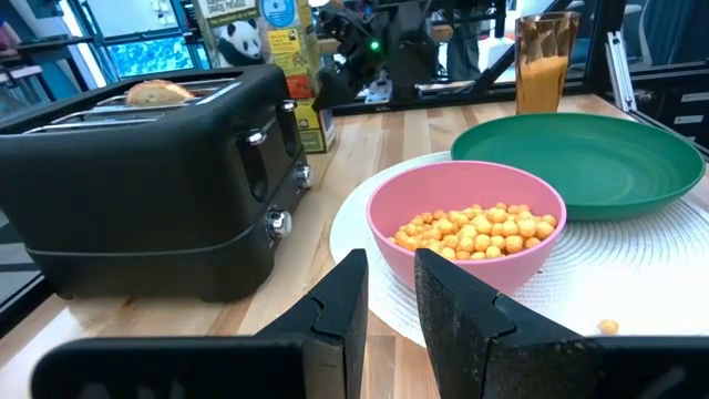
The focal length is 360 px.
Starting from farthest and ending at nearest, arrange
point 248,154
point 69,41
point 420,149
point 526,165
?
point 69,41
point 420,149
point 526,165
point 248,154

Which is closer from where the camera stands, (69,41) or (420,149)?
(420,149)

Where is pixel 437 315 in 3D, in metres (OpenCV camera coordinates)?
(0.018, 0.026, 0.083)

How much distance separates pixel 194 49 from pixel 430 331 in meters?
4.415

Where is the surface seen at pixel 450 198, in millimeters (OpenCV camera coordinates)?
(91, -4, 354)

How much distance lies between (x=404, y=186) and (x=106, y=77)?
4508mm

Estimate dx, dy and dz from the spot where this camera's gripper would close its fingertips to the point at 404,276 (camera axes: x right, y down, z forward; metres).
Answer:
(0.025, 0.036, 0.161)

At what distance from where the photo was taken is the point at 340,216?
1.399ft

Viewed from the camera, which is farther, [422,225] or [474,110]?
[474,110]

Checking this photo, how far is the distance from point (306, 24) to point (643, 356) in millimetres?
556

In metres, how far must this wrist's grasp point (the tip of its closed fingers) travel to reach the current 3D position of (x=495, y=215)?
0.189

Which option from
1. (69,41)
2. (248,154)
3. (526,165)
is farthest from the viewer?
(69,41)

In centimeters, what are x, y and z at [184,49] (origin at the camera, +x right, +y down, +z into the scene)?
(-185.7, -164.5, 380.7)

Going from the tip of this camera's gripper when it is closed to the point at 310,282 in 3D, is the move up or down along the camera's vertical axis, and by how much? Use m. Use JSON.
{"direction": "down", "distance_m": 0.055}

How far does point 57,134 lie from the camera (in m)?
0.266

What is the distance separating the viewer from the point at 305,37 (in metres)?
0.508

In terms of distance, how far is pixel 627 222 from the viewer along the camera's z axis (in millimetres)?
351

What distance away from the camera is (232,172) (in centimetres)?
29.3

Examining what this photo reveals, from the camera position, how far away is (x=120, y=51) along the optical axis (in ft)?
12.407

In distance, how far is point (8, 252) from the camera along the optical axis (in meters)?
0.406

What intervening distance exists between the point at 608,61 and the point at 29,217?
84.1 centimetres

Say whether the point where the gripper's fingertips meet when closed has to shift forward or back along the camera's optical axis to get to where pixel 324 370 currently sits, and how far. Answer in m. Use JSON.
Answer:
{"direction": "back", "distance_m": 0.067}

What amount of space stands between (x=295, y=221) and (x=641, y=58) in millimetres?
3501

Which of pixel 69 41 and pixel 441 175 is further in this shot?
pixel 69 41

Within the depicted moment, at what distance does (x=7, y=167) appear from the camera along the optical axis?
274 mm

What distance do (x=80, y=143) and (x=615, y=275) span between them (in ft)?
1.423

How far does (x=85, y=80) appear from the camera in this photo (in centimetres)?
353.2
